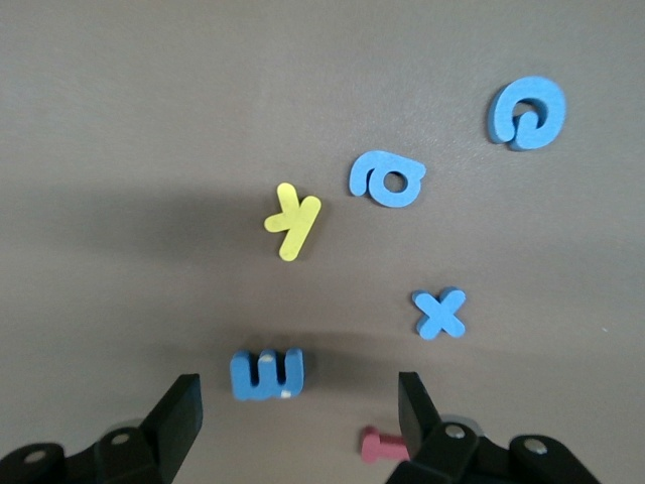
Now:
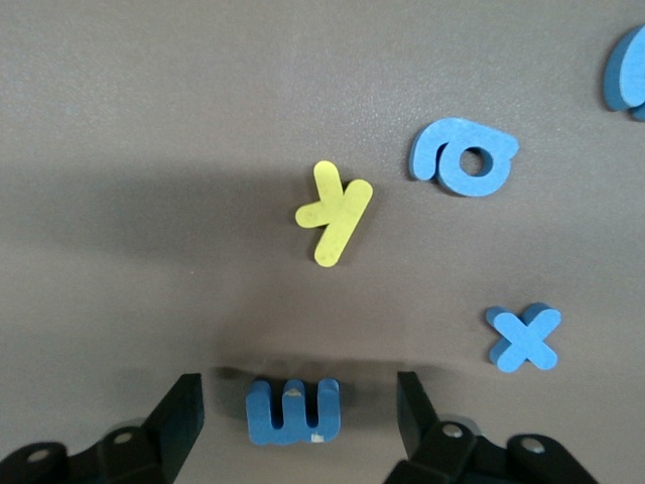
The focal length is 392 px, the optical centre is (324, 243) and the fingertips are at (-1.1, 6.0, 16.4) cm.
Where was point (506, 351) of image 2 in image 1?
[426, 323]
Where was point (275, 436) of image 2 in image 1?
[253, 393]
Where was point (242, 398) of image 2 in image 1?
[227, 365]
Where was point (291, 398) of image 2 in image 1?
[265, 363]
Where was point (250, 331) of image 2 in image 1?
[233, 312]
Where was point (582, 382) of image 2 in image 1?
[486, 347]
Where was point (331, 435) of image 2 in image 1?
[296, 391]
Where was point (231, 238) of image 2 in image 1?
[218, 241]
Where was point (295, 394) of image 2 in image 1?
[268, 359]
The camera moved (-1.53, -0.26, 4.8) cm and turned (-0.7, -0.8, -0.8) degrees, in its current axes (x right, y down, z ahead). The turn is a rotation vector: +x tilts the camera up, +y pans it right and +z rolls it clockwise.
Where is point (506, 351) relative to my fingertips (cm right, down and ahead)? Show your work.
In image 1: (426, 323)
Lens distortion: small
With the camera's turn undone = (426, 323) rotated by (0.7, 0.8, 0.8) degrees = (431, 320)
Shift in x = 431 - 506 = -75 px
Pixels from centre = 431 - 324 = 107 px
Depth = (focal length · move right - pixels from centre · move ahead) / shift = (392 · (-1.53) - 107 · 4.8) / (-75) = (-599.76 - 513.6) / (-75) = -1113.36 / (-75) = 14.8 cm
Right of the camera = (x - centre x) · depth / focal length = (506 - 324) · 14.8 / 392 = 6.9 cm
Down from the camera = (y - centre y) · depth / focal length = (351 - 243) · 14.8 / 392 = 4.1 cm
From the fingertips = (right, down, depth) - fingertips = (6.9, 4.1, 14.8) - (-1.1, 6.0, 16.4) = (8.0, -1.9, -1.6) cm
Between the fingers? no
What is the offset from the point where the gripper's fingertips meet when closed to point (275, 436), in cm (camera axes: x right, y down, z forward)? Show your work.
In image 1: (253, 393)
Lens distortion: small
With the camera's turn undone = (253, 393) rotated by (0.7, 0.8, 0.8) degrees = (257, 386)
Shift in y = 386 - 436 = -50 px
Pixels from centre = 386 - 243 = 143 px
Depth = (focal length · move down - pixels from centre · move ahead) / shift = (392 · (-0.26) - 143 · 4.8) / (-50) = (-101.92 - 686.4) / (-50) = -788.32 / (-50) = 15.8 cm
Right of the camera = (x - centre x) · depth / focal length = (275 - 324) · 15.8 / 392 = -2.0 cm
Down from the camera = (y - centre y) · depth / focal length = (436 - 243) · 15.8 / 392 = 7.8 cm
From the fingertips = (right, down, depth) - fingertips = (-2.0, 7.8, 15.8) - (-1.1, 6.0, 16.4) = (-0.9, 1.8, -0.6) cm
Between the fingers? maybe
